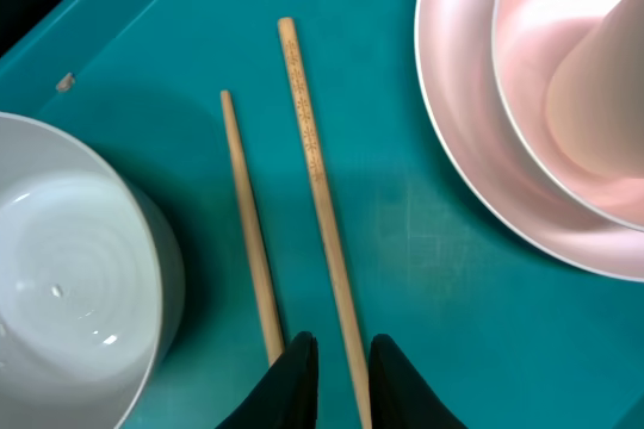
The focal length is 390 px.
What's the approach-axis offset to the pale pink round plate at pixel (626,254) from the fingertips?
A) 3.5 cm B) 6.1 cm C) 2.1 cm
B

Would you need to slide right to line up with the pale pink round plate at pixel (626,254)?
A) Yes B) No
A

